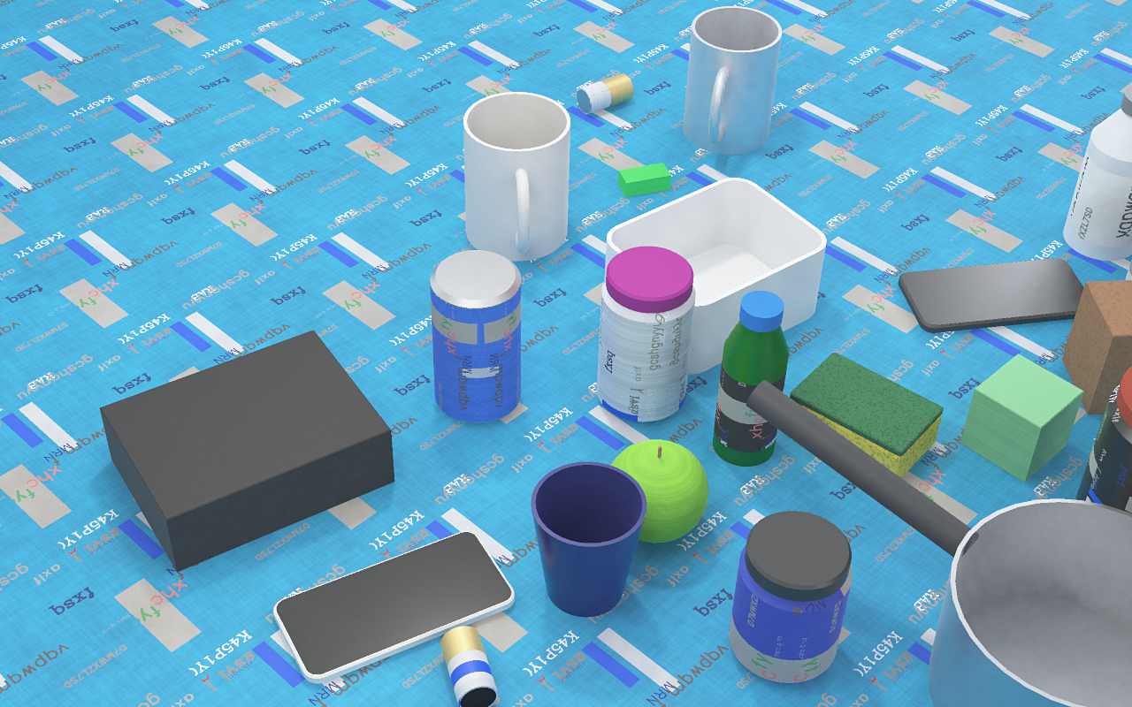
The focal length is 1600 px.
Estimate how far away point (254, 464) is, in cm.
110.4
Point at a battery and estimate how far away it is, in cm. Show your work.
Location: (604, 94)
Opposite edges: (577, 103), (631, 84)
Size in the image = sqrt((631 - 577)^2 + (103 - 84)^2) = 57 px
True size: about 5.6 cm
Distance from the camera = focal length * true size / size in the image = 1600 * 5.6 / 57 = 157.2 cm
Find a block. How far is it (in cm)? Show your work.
Location: (644, 179)
Opposite edges: (618, 184), (670, 175)
Size in the image = sqrt((670 - 618)^2 + (184 - 175)^2) = 53 px
True size: about 4.9 cm
Distance from the camera = focal length * true size / size in the image = 1600 * 4.9 / 53 = 147.9 cm
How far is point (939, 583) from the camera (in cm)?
110.8
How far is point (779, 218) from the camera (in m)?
1.324
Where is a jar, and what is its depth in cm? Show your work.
Location: (791, 596)
Opposite edges: (776, 681), (805, 512)
Size in the image = sqrt((805 - 776)^2 + (681 - 512)^2) = 171 px
True size: about 11.2 cm
Distance from the camera = focal length * true size / size in the image = 1600 * 11.2 / 171 = 104.8 cm
